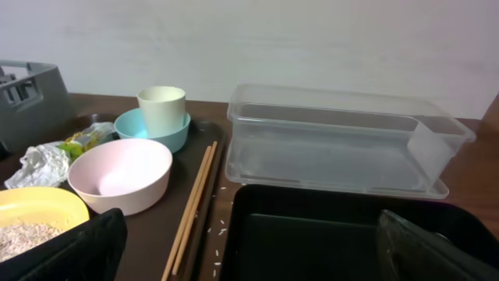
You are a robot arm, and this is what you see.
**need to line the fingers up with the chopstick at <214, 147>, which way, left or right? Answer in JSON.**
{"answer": "left"}

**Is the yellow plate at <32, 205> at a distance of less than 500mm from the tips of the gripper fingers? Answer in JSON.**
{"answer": true}

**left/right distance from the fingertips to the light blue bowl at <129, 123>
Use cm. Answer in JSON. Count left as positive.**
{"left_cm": 20.1}

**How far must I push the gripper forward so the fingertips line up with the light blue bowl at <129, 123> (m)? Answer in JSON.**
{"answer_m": 0.323}

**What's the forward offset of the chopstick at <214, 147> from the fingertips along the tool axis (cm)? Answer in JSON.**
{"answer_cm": 31.3}

